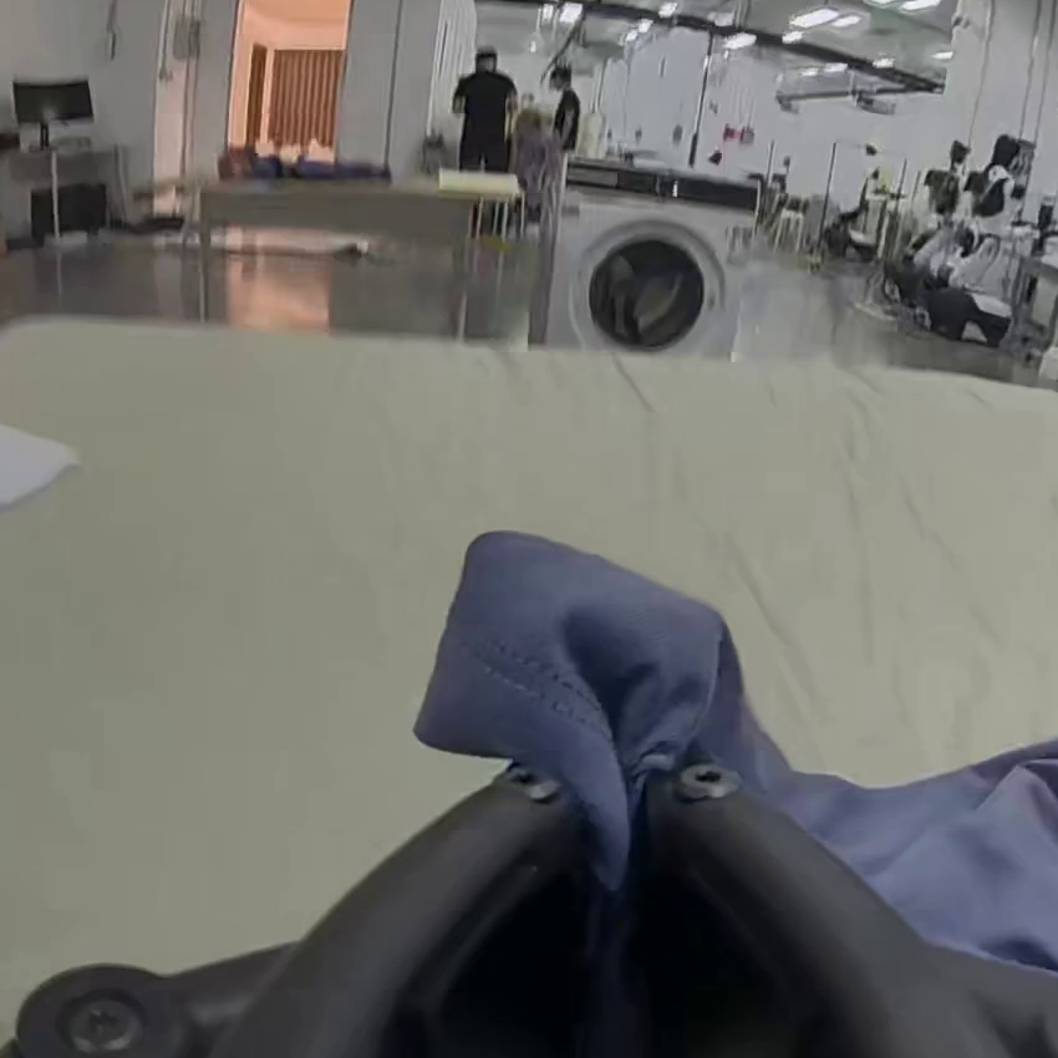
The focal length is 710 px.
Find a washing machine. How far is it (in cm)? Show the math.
Location: (645, 243)
Edge pixels: (549, 245), (743, 279)
Span in the image = sqrt((743 - 549)^2 + (279 - 245)^2) = 197 px
True span: about 59.4 cm
Distance = focal length * true span / span in the image = 710 * 59.4 / 197 = 214.1 cm
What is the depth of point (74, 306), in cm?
293.9
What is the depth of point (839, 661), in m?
0.473
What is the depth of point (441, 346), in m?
1.011
